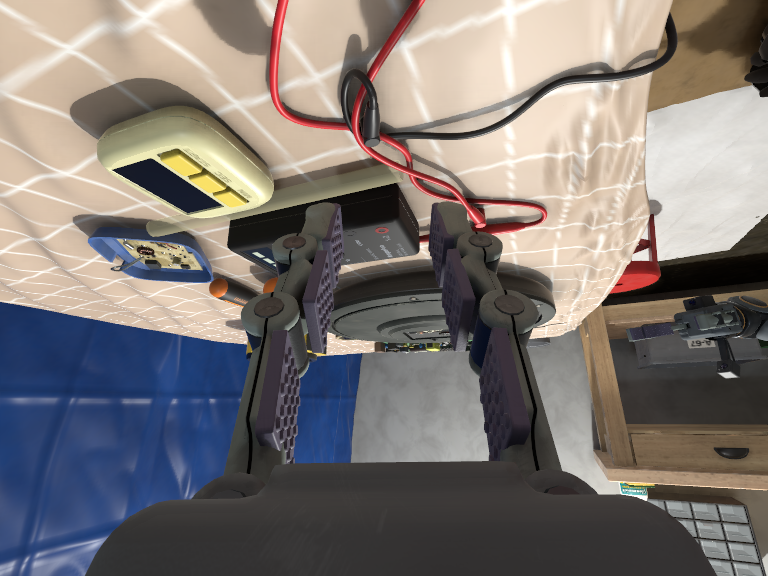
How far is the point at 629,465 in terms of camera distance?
1.474m

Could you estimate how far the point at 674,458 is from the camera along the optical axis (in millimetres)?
1432

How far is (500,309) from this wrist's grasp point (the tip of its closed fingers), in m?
0.057

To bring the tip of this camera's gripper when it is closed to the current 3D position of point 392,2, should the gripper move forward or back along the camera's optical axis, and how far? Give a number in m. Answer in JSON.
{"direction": "back", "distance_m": 0.023}

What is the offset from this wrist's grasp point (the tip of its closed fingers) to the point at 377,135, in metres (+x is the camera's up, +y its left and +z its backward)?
(0.051, 0.004, -0.017)

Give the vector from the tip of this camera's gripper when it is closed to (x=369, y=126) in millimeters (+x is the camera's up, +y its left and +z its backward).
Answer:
(51, 7, -9)

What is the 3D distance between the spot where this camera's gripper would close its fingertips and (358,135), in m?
0.058

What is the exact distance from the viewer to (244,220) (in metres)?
0.235

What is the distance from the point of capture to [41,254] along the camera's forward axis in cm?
29.8

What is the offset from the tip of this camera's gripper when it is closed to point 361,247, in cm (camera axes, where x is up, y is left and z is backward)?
(1.2, 1.5, -9.5)

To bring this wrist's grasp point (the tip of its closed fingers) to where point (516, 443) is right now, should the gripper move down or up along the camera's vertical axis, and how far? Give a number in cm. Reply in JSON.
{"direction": "down", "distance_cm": 4.6}

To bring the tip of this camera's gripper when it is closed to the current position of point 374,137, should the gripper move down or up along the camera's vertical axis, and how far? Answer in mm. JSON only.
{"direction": "up", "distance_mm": 50}

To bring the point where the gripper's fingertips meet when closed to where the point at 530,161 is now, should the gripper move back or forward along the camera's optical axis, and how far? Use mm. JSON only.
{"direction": "forward", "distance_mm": 56}

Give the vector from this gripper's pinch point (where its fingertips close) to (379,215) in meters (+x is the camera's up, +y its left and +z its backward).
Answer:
(0.026, 0.004, -0.064)

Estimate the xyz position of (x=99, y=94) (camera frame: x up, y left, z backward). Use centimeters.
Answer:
(7.9, 11.6, -14.9)

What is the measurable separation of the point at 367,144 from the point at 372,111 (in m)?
0.020

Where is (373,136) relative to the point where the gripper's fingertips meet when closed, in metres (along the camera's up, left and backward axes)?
(0.050, 0.006, -0.016)

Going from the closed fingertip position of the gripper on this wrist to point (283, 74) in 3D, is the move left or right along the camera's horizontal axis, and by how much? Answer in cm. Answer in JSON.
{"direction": "left", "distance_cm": 4.0}
